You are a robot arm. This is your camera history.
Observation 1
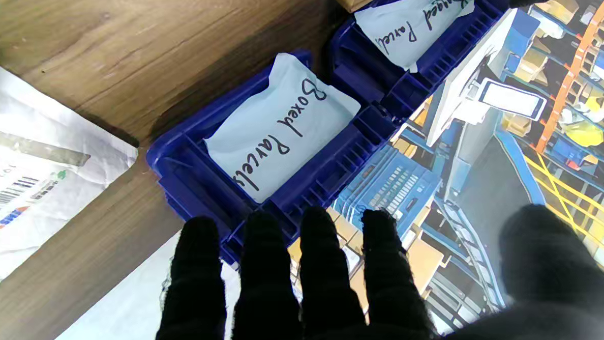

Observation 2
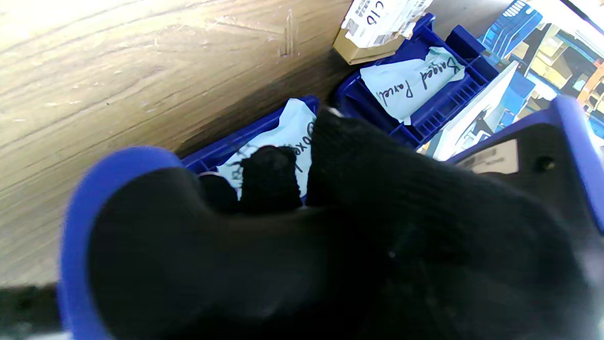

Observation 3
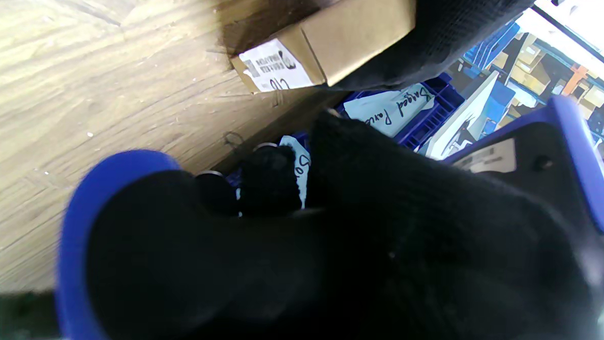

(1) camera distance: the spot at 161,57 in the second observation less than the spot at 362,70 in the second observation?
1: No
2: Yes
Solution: 2: Yes
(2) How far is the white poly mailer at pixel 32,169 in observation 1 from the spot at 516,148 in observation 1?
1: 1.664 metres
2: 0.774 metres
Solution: 2: 0.774 metres
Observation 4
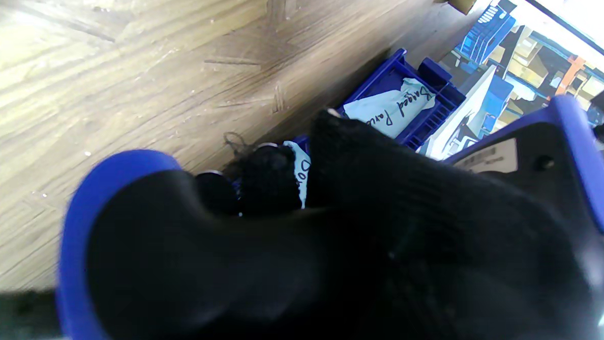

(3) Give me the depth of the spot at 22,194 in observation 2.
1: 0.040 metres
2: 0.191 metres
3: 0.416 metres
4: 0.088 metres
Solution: 2: 0.191 metres
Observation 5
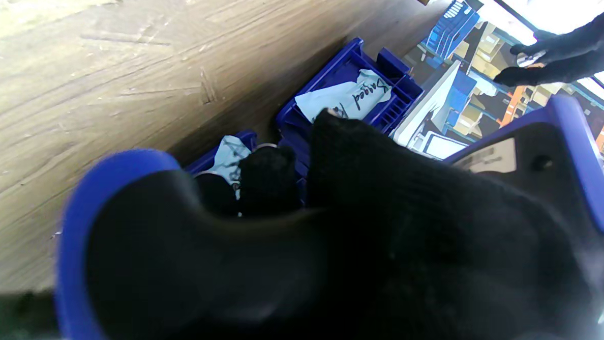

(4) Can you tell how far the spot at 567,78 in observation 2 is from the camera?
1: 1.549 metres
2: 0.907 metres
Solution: 2: 0.907 metres
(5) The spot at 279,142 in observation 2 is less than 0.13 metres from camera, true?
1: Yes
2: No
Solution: 2: No
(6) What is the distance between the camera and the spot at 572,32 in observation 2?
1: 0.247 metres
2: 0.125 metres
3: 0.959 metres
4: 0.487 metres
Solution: 3: 0.959 metres
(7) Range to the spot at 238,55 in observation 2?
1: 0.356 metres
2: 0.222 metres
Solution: 2: 0.222 metres
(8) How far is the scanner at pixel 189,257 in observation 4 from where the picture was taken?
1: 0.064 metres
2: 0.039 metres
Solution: 1: 0.064 metres
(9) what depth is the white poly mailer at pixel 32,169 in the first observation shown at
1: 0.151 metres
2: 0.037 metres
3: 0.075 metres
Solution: 1: 0.151 metres
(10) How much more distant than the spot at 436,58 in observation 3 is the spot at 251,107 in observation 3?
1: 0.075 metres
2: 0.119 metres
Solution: 2: 0.119 metres
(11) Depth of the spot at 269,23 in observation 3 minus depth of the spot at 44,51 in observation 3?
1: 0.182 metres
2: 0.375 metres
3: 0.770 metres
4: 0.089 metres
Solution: 4: 0.089 metres
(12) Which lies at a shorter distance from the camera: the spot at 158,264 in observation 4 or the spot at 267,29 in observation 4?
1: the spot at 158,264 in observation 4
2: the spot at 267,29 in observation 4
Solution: 1: the spot at 158,264 in observation 4
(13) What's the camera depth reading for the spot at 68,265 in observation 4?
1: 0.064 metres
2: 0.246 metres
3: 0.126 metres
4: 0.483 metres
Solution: 1: 0.064 metres
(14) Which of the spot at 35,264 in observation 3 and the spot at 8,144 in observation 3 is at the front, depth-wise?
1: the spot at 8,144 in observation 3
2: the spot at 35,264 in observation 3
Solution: 1: the spot at 8,144 in observation 3
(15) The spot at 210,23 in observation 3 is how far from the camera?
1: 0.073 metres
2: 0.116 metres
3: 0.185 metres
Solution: 3: 0.185 metres
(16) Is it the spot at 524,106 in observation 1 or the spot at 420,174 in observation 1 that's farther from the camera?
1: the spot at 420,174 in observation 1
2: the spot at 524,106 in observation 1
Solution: 2: the spot at 524,106 in observation 1
